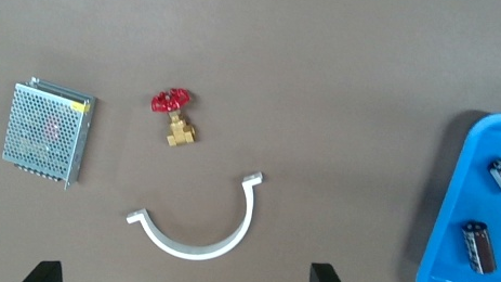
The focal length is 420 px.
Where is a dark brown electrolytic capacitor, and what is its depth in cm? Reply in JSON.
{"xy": [476, 239], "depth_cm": 53.3}
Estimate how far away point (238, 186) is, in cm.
58.7
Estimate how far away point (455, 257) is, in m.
0.566
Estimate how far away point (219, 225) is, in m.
0.600
